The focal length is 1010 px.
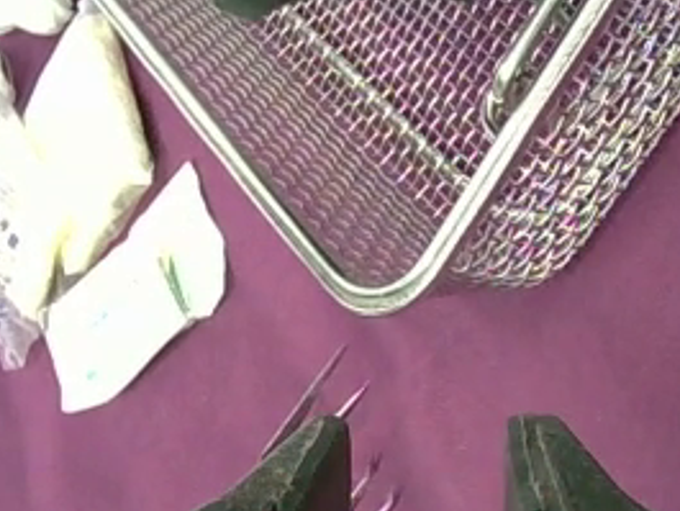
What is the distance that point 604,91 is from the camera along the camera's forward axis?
0.228 meters

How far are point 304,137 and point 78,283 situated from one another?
6.98 inches

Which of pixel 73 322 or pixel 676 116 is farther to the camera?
pixel 73 322

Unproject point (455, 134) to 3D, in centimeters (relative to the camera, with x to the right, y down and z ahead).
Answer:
(3.7, -3.7, 31.7)

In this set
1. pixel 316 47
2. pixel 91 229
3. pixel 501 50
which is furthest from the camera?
pixel 91 229

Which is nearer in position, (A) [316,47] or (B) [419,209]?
(B) [419,209]

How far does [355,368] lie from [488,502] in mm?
71

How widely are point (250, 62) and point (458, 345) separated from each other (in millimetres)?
127

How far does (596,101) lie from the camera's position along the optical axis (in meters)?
0.229

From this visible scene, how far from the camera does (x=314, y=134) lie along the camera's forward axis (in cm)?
33.7

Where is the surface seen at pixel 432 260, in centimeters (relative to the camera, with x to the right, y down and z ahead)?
(2.2, 0.1, 23.5)

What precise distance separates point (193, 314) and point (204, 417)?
0.133 ft

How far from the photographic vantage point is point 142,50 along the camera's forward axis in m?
0.335

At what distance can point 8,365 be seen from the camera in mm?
498

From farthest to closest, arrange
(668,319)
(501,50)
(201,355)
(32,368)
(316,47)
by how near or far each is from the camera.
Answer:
(32,368), (201,355), (316,47), (501,50), (668,319)

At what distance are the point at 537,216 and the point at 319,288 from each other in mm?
126

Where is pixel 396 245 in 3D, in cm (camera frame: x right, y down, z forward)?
(1.6, -0.3, 28.6)

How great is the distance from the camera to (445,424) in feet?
1.018

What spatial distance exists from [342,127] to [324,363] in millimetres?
82

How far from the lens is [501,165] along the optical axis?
8.73 inches

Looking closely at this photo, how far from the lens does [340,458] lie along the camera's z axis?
13.3 cm

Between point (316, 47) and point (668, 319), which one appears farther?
point (316, 47)

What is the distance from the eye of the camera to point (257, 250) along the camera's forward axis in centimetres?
38.7
